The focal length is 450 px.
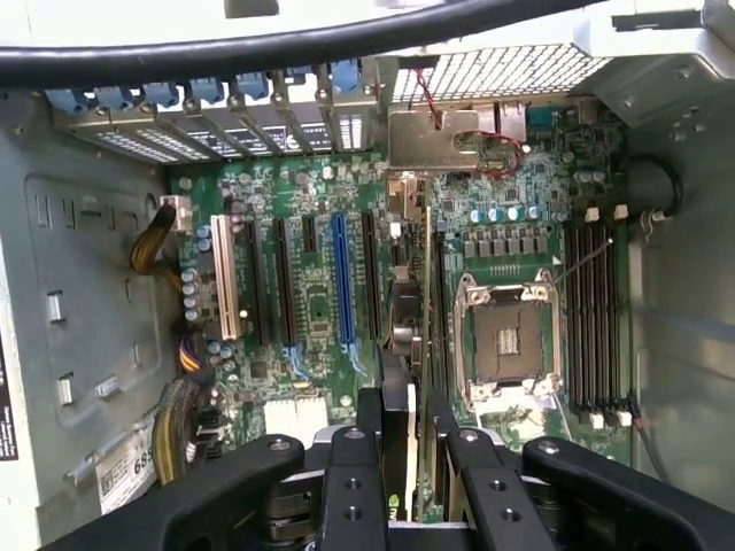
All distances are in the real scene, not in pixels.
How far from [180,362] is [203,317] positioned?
0.125ft

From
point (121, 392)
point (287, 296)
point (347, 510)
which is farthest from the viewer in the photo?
point (287, 296)

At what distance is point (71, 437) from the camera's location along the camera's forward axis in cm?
20.6

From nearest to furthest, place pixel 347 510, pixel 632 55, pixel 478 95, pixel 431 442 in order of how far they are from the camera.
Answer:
1. pixel 347 510
2. pixel 431 442
3. pixel 632 55
4. pixel 478 95

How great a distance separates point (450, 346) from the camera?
0.326m

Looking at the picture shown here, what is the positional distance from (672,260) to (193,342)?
31.7 cm

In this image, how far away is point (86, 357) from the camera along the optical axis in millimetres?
222

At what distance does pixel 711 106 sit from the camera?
22.2cm

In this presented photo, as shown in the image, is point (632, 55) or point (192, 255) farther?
point (192, 255)

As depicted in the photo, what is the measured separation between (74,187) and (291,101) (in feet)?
0.379

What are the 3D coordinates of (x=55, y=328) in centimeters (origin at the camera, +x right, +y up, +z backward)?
(-14.0, -2.2, -20.1)

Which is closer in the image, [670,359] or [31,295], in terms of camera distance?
[31,295]

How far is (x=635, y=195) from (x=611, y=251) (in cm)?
4.1

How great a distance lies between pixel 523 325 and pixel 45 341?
28.4 cm

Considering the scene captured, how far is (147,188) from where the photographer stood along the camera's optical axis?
0.299 meters

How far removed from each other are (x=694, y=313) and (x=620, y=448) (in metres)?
0.126

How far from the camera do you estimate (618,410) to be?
0.323 m

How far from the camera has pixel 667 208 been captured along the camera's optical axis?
0.926 ft

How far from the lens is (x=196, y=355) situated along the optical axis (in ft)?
0.974

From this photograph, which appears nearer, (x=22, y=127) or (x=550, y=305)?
(x=22, y=127)

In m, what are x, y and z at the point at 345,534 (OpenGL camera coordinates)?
(-0.003, -0.040, -0.070)

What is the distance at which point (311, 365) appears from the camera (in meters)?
0.327

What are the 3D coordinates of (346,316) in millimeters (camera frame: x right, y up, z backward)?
(-14, -25, -317)
